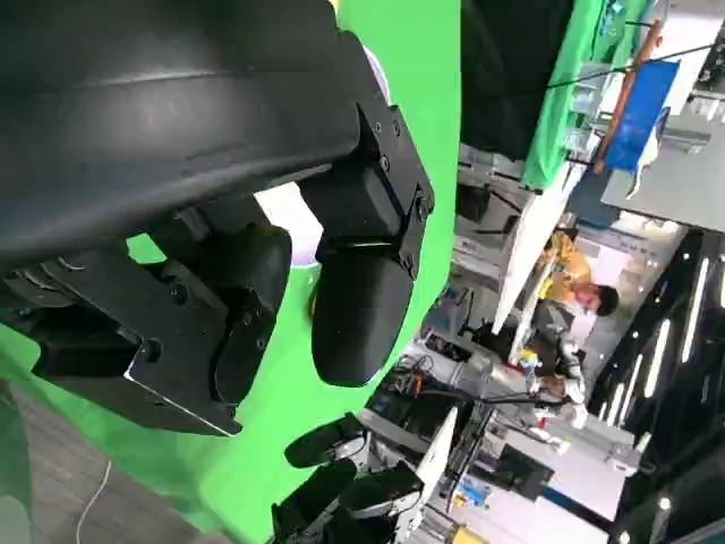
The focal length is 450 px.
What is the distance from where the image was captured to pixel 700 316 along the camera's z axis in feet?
12.446

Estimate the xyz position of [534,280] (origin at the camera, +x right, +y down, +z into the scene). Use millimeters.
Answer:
(908, 37, 2450)

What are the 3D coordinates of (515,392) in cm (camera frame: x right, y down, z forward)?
(89.6, 72.7, 271.0)

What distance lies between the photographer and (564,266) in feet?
8.771

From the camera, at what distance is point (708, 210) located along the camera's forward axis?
1.245 m

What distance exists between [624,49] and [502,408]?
2184 mm

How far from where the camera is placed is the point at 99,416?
355mm

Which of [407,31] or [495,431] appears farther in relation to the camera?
[495,431]

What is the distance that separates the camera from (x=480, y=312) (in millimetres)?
3670

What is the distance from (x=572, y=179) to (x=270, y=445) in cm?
143.5

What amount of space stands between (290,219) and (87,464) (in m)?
1.229

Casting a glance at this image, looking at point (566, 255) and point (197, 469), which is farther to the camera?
point (566, 255)

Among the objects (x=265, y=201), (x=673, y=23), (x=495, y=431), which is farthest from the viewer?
(x=495, y=431)

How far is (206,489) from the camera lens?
1.457ft

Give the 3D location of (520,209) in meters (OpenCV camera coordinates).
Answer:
(1.140, -0.488, 3.350)

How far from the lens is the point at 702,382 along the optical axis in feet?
10.882

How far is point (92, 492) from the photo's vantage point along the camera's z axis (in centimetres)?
126.7

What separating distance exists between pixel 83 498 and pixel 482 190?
2.342 metres

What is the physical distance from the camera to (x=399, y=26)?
450mm

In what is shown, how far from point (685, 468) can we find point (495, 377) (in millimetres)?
1566

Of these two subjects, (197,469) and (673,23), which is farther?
(673,23)

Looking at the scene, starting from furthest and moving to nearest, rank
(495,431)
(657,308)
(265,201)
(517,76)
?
(657,308)
(495,431)
(517,76)
(265,201)

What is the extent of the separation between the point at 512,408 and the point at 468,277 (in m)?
1.010
